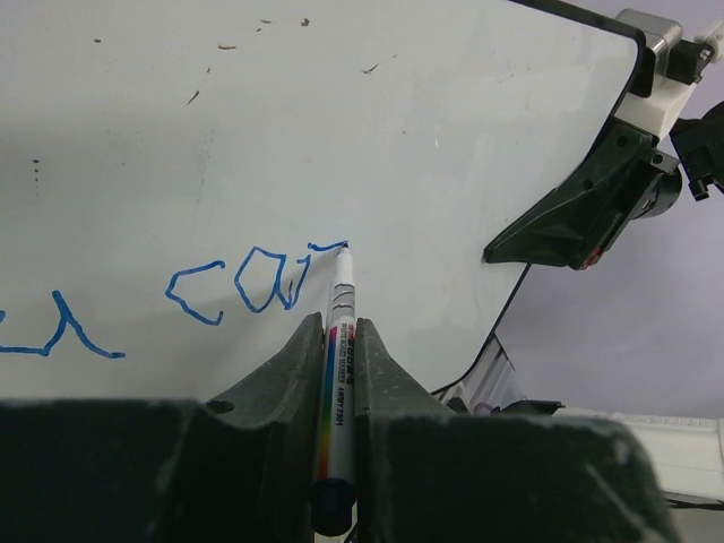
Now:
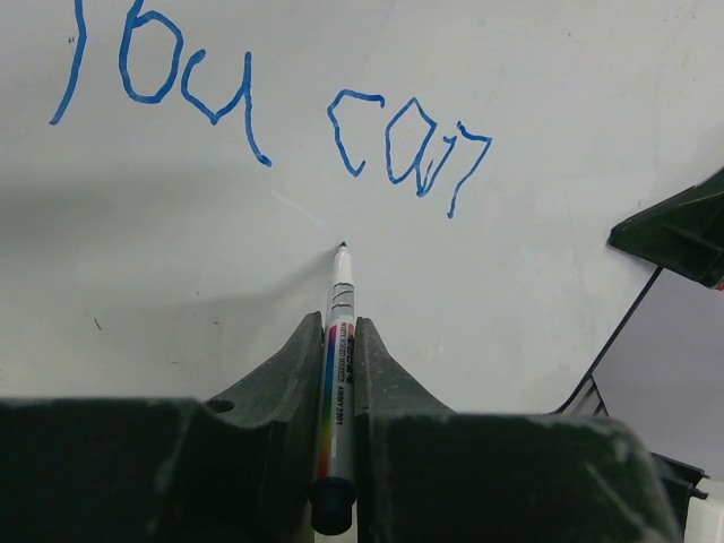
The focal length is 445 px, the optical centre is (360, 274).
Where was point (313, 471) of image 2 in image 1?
on the gripper
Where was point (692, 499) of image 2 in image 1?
hidden
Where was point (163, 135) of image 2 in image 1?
out of view
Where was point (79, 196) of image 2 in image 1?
out of view
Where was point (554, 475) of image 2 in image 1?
on the gripper
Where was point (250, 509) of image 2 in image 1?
on the gripper
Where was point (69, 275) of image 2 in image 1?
out of view
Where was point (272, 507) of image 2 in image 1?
on the gripper
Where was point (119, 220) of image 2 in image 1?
out of view
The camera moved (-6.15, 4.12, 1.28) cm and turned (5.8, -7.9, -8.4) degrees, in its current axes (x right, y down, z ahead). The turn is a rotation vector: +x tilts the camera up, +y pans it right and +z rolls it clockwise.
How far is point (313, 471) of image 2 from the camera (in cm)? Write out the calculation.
Match in image 1: it moves with the camera, so can't triangulate
Estimated depth ≈ 9.0 cm
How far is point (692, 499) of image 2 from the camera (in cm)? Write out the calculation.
Match in image 1: hidden, so can't triangulate
Estimated depth ≈ 34.6 cm
